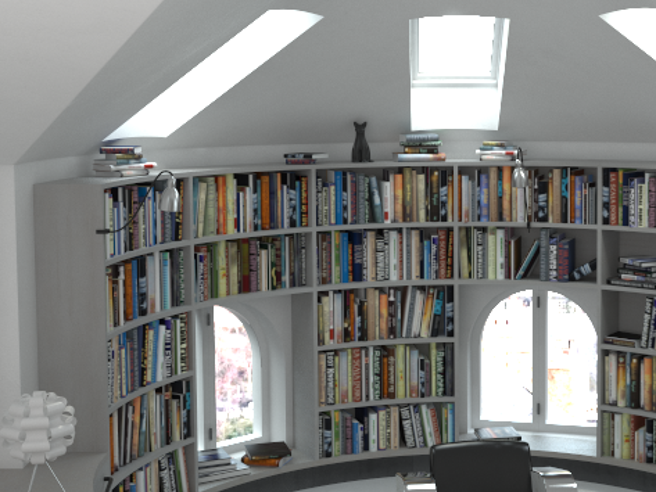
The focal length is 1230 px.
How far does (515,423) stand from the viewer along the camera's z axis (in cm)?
847

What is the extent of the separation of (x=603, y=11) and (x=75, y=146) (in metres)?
2.90

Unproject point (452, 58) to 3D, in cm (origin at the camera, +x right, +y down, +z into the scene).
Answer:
(212, -319, 2071)

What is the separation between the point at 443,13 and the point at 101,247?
229 cm

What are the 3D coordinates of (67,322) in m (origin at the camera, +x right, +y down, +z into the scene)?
(-1.30, 0.38, 6.36)

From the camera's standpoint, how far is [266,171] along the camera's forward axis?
24.9 ft

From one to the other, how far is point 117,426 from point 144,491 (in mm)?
518

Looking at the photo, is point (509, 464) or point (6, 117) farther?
point (509, 464)

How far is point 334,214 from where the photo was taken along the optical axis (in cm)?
783

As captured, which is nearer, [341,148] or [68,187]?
[68,187]

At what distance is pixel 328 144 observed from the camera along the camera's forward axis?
8.09 metres

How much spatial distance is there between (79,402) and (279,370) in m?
2.02

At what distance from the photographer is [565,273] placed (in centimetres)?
778

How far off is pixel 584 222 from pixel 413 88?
1429 millimetres

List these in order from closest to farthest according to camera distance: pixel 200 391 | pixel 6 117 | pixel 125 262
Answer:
pixel 6 117, pixel 125 262, pixel 200 391

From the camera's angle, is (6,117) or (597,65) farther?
(597,65)

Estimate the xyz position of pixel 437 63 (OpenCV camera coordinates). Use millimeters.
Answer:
(1863, -3120, 20746)

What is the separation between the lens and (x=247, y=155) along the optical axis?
7.85 meters

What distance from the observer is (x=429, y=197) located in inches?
313

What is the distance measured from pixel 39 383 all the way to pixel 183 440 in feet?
3.73

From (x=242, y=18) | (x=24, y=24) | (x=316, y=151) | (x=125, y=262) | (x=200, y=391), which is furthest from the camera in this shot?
(x=200, y=391)

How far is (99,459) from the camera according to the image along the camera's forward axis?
6302 mm

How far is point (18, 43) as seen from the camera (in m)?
4.71
